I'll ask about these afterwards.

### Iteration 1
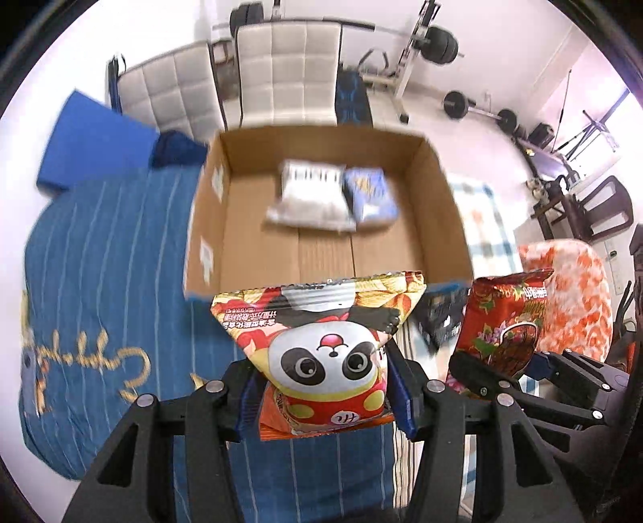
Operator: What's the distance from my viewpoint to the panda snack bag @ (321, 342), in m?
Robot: 0.080 m
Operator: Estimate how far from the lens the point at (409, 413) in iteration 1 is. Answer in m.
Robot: 0.069 m

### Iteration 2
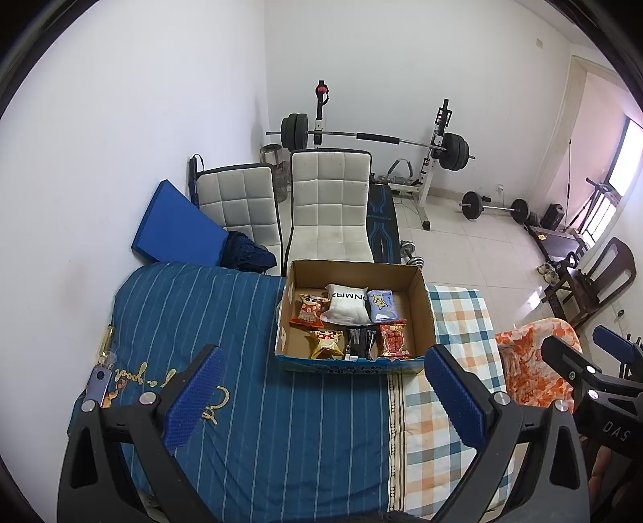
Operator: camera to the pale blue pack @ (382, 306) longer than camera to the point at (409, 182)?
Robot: No
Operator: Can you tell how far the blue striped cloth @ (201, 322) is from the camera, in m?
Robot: 0.594 m
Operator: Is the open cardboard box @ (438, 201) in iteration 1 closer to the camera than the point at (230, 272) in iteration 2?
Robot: Yes
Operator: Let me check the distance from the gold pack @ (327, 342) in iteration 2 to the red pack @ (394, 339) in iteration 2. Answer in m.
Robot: 0.160 m
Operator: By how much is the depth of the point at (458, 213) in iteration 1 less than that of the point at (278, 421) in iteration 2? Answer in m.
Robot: 0.180 m
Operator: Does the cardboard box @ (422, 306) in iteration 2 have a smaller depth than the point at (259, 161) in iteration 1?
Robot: No
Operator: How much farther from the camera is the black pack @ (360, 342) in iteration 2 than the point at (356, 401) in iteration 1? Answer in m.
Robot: 0.480 m
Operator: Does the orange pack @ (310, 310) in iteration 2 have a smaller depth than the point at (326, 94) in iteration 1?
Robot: Yes
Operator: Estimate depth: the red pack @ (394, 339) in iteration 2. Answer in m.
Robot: 0.555 m
